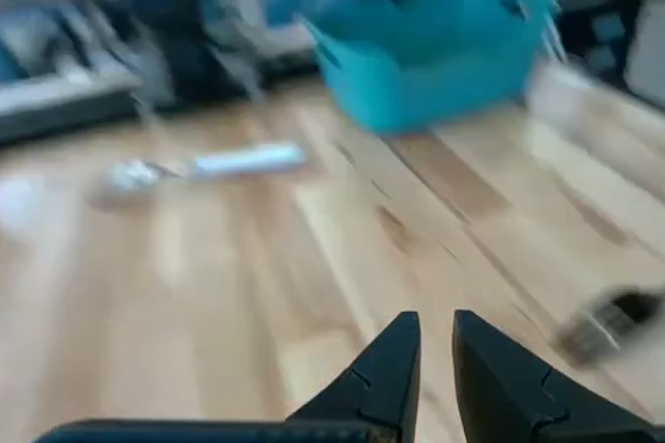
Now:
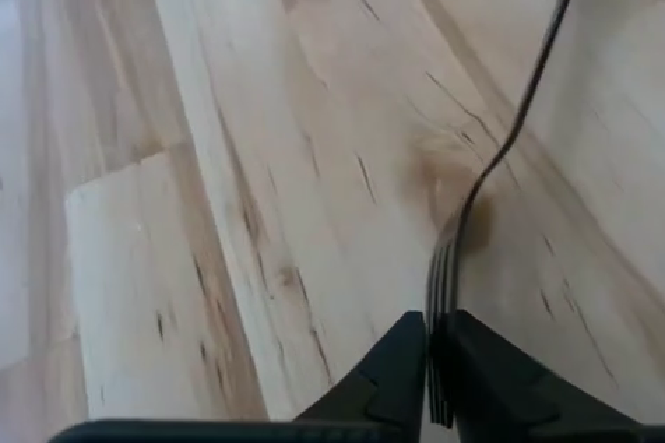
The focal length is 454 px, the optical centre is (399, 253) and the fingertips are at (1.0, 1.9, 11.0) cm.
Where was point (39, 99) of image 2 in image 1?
[251, 295]
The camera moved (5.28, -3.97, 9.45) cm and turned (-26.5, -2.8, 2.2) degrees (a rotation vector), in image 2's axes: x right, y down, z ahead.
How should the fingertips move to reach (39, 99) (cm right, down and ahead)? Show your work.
In image 1: (251, 295)
Lens distortion: small
With the camera's turn undone = (251, 295) rotated by (26.5, 2.8, -2.2) degrees = (264, 84)
Shift in x = 264 - 39 = 225 px
Pixels from centre = 264 - 399 = -135 px
Depth = (focal length * move right - pixels from centre * move ahead) / shift = (454 * 5.28 - (-135) * 9.45) / 225 = (2397.12 - (-1275.75)) / 225 = 3672.87 / 225 = 16.3 cm
Right of the camera ≈ -13.1 cm
Down from the camera ≈ -5.6 cm
From the fingertips = (right, down, depth) - fingertips = (-13.1, -5.6, 16.3) - (1.0, 1.9, 11.0) = (-14.1, -7.5, 5.3) cm
Is that point where the fingertips would close? no
